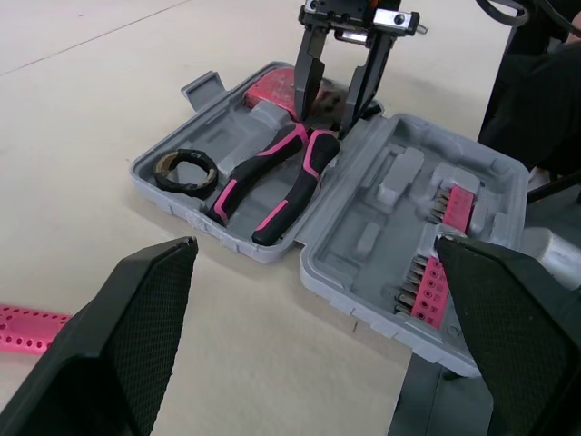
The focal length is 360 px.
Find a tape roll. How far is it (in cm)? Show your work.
Location: (164, 173)
Opposite edges: (156, 164), (217, 178)
Apparent span = sqrt((217 - 156)**2 + (178 - 164)**2) = 63 px
True span ~ 4.3 cm
Depth = focal length * true span / apparent span = 360 * 4.3 / 63 = 24.6 cm
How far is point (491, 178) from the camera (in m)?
0.296
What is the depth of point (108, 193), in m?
0.246
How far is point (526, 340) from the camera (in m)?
0.065
